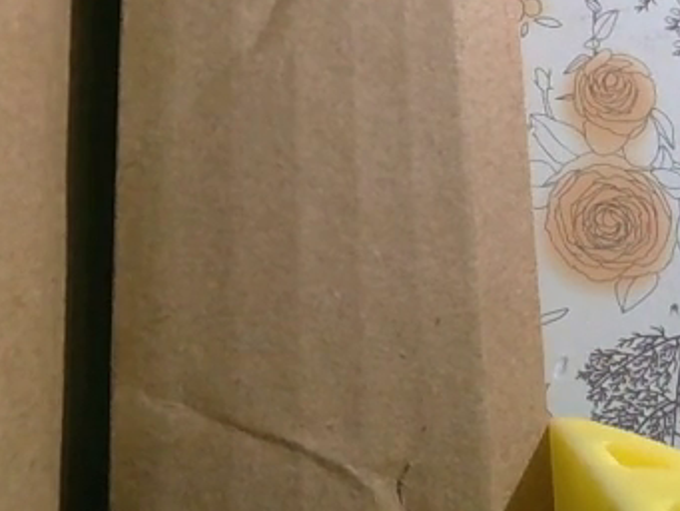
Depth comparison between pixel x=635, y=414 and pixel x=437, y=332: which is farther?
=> Pixel x=635, y=414 is the more distant one.
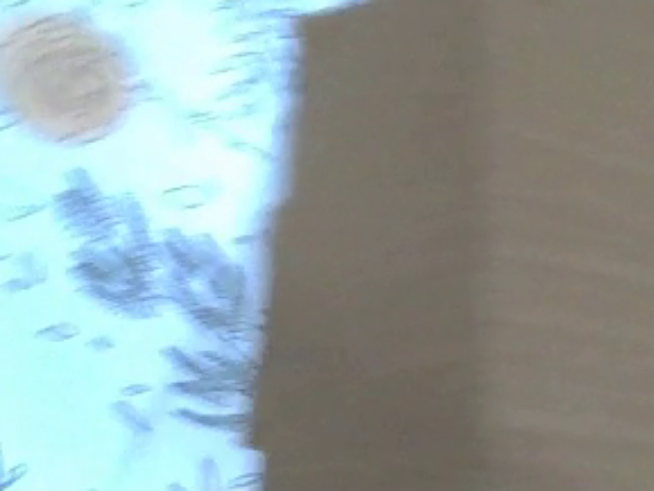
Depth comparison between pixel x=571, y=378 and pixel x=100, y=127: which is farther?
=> Pixel x=100, y=127 is the more distant one.
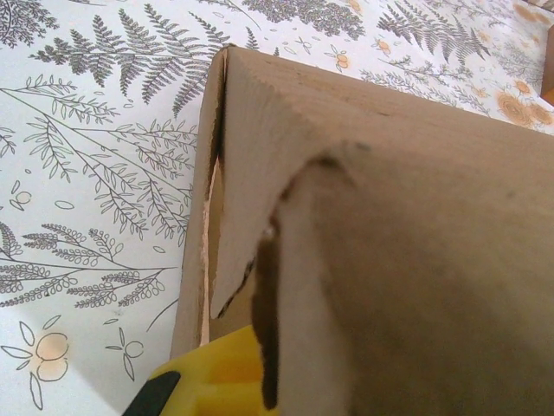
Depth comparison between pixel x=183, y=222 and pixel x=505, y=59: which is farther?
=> Pixel x=505, y=59 is the more distant one.
